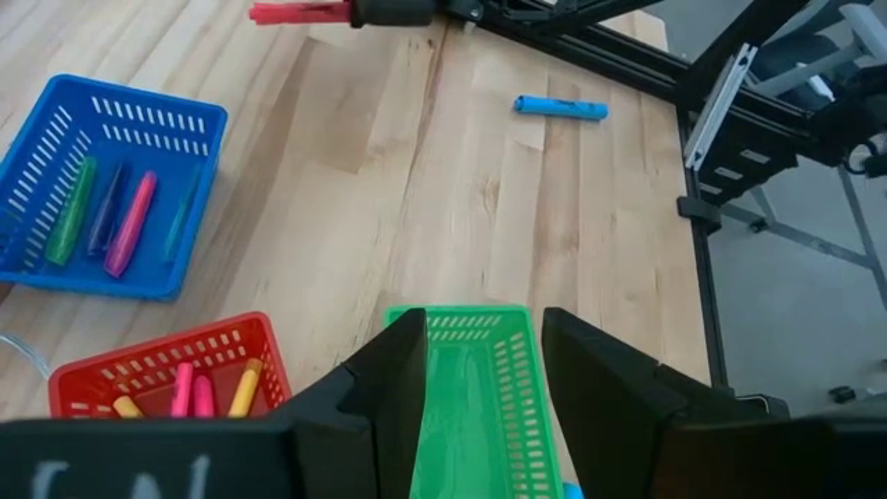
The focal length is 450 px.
Q: Between the red basket seen at (x=130, y=372) and the blue basket seen at (x=115, y=124), which lies closer to the gripper fingers?
A: red basket
Q: right of the claw: the blue marker seen at (x=531, y=104)?
A: yes
Q: fingertips to the blue marker seen at (x=531, y=104), forward component along the gripper's axis only? [cm]
A: 44.0
Q: What's the horizontal offset of the pink marker seen at (x=186, y=369) from the tool tip in this view? [cm] Positive means right.
A: -17.7
Q: What is the up/down distance the TCP must travel in the tool frame to align with the green basket seen at (x=488, y=451)? [cm] Positive means up.
A: -20.3
